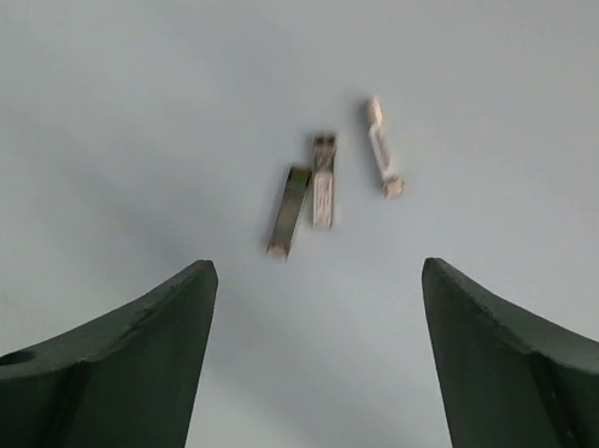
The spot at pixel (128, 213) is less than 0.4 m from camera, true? Yes.
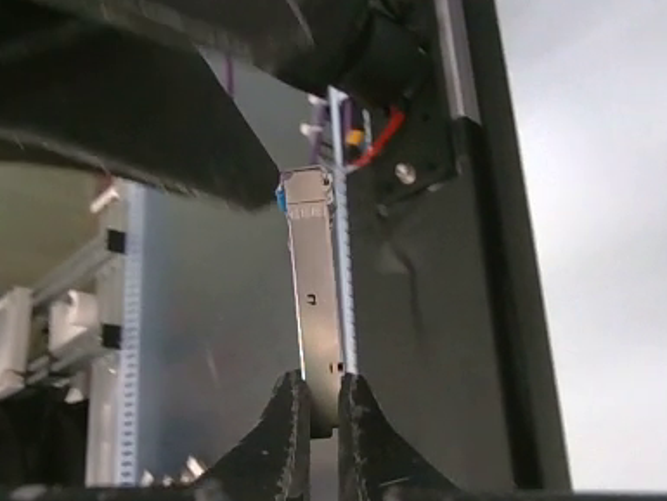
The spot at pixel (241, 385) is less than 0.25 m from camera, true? No.
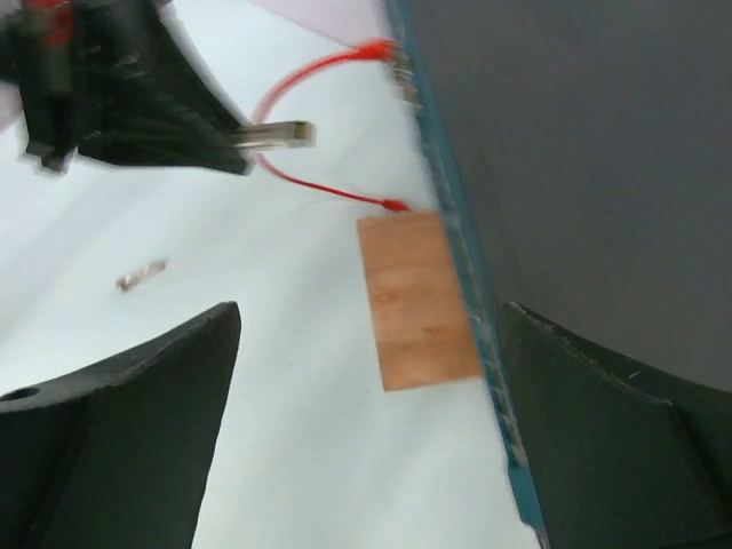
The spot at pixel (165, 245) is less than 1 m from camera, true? Yes.
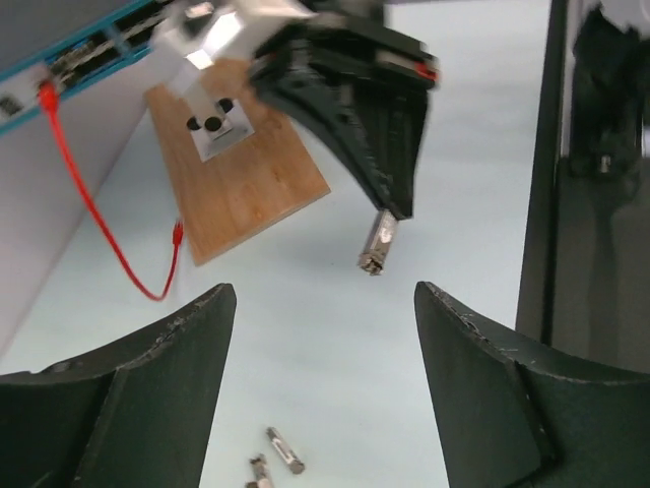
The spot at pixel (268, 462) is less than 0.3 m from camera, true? No.
